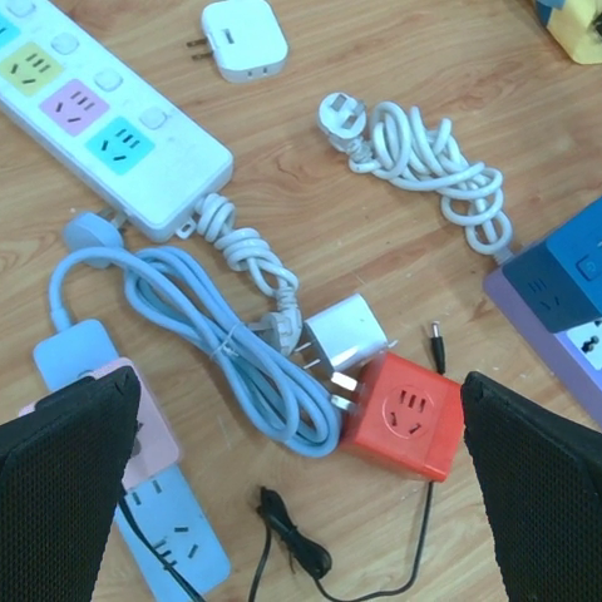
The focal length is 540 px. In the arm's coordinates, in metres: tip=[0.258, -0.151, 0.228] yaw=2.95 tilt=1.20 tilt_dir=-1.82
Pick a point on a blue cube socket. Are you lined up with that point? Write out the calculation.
Blue cube socket: at (576, 275)
Spot straight below the gripper: (251, 438)
Gap right in the image: about 0.185 m
Gap up in the image: about 0.093 m
Image right, in the arm's axes = (cos(yaw), sin(yaw)) = (cos(2.95), sin(2.95)) = (-0.982, 0.190)
Image up, in the arm's axes = (-sin(yaw), cos(yaw)) = (-0.190, -0.982)
Move = gap right * image right + gap up * image up = 0.185 * (-0.982, 0.190) + 0.093 * (-0.190, -0.982) = (-0.199, -0.056) m
New position = tip + move = (0.258, -0.151) + (-0.199, -0.056) = (0.059, -0.207) m
Distance to move = sqrt((-0.199)^2 + (-0.056)^2) = 0.207 m
Lined up (within 0.02 m)? 0.207 >= 0.02, so no
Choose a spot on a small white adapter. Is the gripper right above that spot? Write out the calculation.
Small white adapter: at (243, 44)
Spot straight below the gripper: (251, 438)
Gap right in the image: about -0.020 m
Gap up in the image: about 0.294 m
Image right, in the arm's axes = (cos(yaw), sin(yaw)) = (cos(2.95), sin(2.95)) = (-0.982, 0.190)
Image up, in the arm's axes = (-sin(yaw), cos(yaw)) = (-0.190, -0.982)
Move = gap right * image right + gap up * image up = -0.020 * (-0.982, 0.190) + 0.294 * (-0.190, -0.982) = (-0.036, -0.293) m
New position = tip + move = (0.258, -0.151) + (-0.036, -0.293) = (0.222, -0.444) m
Distance to move = sqrt((-0.036)^2 + (-0.293)^2) = 0.295 m
Lined up (within 0.02 m)? 0.295 >= 0.02, so no
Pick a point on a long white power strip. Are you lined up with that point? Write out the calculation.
Long white power strip: at (122, 137)
Spot straight below the gripper: (251, 438)
Gap right in the image: about -0.097 m
Gap up in the image: about 0.191 m
Image right, in the arm's axes = (cos(yaw), sin(yaw)) = (cos(2.95), sin(2.95)) = (-0.982, 0.190)
Image up, in the arm's axes = (-sin(yaw), cos(yaw)) = (-0.190, -0.982)
Move = gap right * image right + gap up * image up = -0.097 * (-0.982, 0.190) + 0.191 * (-0.190, -0.982) = (0.059, -0.206) m
New position = tip + move = (0.258, -0.151) + (0.059, -0.206) = (0.317, -0.357) m
Distance to move = sqrt(0.059^2 + (-0.206)^2) = 0.214 m
Lined up (within 0.02 m)? 0.214 >= 0.02, so no
